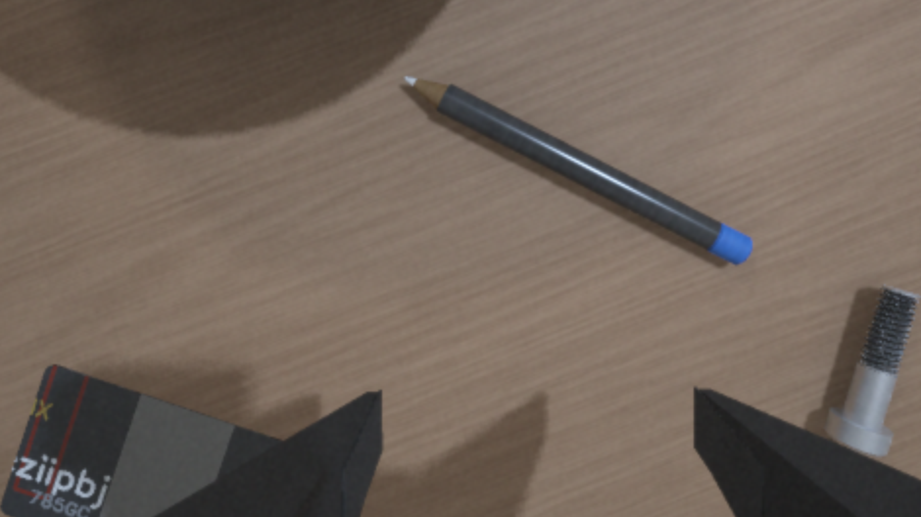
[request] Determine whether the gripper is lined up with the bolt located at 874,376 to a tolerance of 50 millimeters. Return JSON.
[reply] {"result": false}
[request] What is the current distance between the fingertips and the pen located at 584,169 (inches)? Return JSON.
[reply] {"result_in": 3.2}
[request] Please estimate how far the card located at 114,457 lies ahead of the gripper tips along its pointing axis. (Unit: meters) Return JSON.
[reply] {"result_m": 0.064}
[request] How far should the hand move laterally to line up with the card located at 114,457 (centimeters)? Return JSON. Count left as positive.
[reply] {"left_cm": 13.6}
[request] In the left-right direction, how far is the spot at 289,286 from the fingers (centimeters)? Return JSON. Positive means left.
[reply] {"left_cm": 7.8}
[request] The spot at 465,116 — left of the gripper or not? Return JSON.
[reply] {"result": true}
